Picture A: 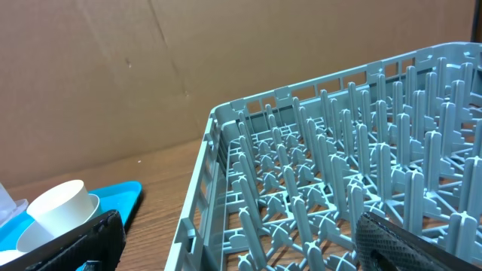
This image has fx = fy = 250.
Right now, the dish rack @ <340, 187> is 0.229 m from the gripper tips.
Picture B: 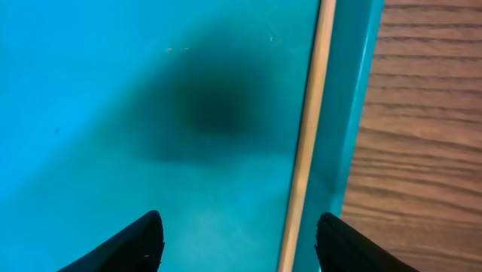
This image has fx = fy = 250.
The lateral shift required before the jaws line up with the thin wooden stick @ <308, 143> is 0.033 m right.
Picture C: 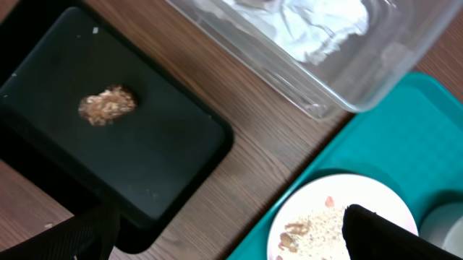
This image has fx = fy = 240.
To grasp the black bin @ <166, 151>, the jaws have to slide left.
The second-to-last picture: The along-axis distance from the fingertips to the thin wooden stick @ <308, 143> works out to 0.033 m.
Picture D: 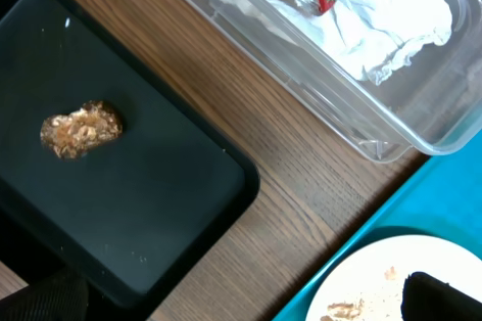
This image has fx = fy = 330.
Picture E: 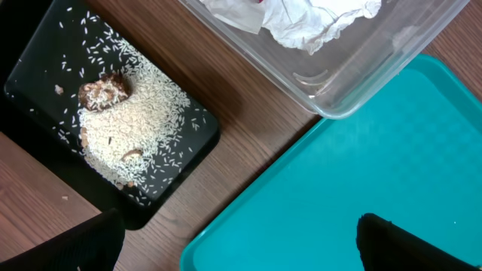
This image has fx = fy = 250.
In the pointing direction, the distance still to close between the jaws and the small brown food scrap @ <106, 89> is 0.207 m.
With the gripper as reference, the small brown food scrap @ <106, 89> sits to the left.
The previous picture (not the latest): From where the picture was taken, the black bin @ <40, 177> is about 0.292 m away.
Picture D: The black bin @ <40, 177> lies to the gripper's left.
